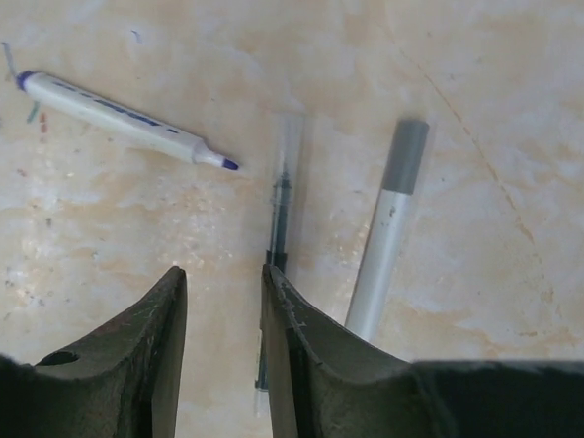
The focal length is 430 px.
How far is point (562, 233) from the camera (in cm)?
18.1
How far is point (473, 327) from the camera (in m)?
0.191
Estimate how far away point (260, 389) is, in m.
0.207
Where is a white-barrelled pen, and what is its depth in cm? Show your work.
Pixel: (391, 214)
Edges: (371, 225), (402, 233)
Size in pixels = √((402 - 371)² + (233 - 225)²) = 32 px
Real size ≈ 1.3 cm
Depth = focal length · real size / size in pixels = 430 · 1.3 / 32 = 17.5 cm
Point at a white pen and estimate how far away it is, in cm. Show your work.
Pixel: (51, 90)
Edges: (17, 77), (237, 168)
Size in pixels = √((237 - 17)² + (168 - 77)²) = 238 px
Real size ≈ 11.2 cm
Depth = focal length · real size / size in pixels = 430 · 11.2 / 238 = 20.2 cm
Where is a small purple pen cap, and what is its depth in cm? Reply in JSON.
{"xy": [22, 77], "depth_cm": 19.8}
